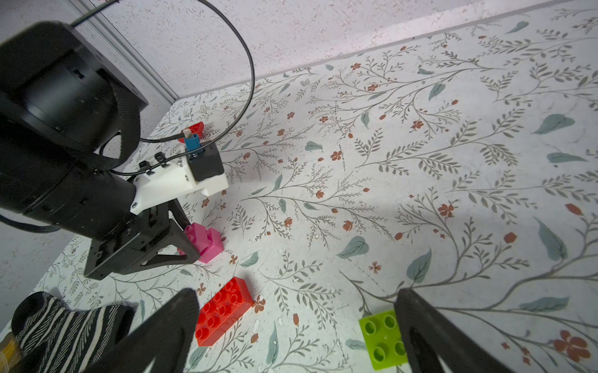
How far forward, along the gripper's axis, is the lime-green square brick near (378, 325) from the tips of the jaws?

It's 4 centimeters.

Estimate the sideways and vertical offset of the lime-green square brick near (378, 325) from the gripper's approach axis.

The sideways and vertical offset from the gripper's axis to the lime-green square brick near (378, 325) is 6 centimeters right and 8 centimeters down.

